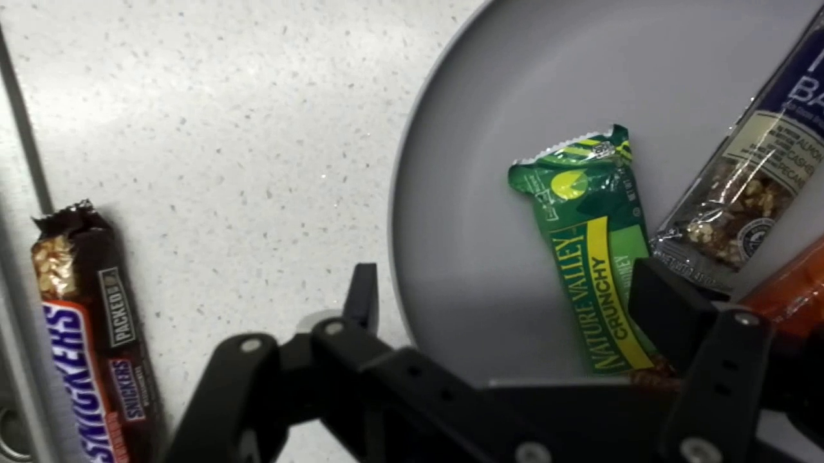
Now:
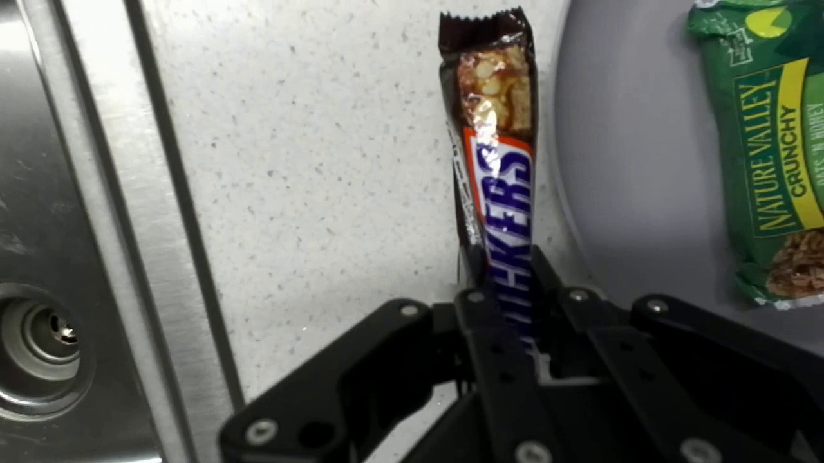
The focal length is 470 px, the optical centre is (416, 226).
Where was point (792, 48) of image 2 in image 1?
[591, 208]
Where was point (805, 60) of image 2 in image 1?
[604, 218]
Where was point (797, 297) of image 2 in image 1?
hidden
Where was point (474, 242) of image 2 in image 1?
hidden
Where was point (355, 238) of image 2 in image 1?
hidden
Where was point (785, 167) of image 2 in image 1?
[604, 312]
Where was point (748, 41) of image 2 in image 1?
[552, 202]
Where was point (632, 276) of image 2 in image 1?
hidden
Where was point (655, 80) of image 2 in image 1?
[495, 226]
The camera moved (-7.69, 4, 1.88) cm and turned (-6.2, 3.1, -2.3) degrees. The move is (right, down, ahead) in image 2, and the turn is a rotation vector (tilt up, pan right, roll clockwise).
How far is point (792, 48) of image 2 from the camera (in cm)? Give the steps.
Match in image 1: (591, 208)
Lens distortion: small
With the camera's turn undone = (591, 208) rotated by (6.2, -3.1, 2.3) degrees = (566, 164)
Disparity in x = 566 − 792 = -226 px
Pixels from centre = 566 − 416 = 150 px
Depth = (focal length × move right − pixels from centre × move ahead) ÷ disparity = (470 × (-7.69) − 150 × 1.88) ÷ (-226) = (-3614.3 − 282) ÷ (-226) = -3896.3 ÷ (-226) = 17.2 cm
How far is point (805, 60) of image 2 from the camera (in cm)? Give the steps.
Match in image 1: (604, 218)
Lens distortion: small
With the camera's turn undone = (604, 218) rotated by (6.2, -3.1, 2.3) degrees = (577, 174)
Disparity in x = 577 − 805 = -228 px
Pixels from centre = 577 − 416 = 161 px
Depth = (focal length × move right − pixels from centre × move ahead) ÷ disparity = (470 × (-7.69) − 161 × 1.88) ÷ (-228) = (-3614.3 − 302.68) ÷ (-228) = -3916.98 ÷ (-228) = 17.2 cm
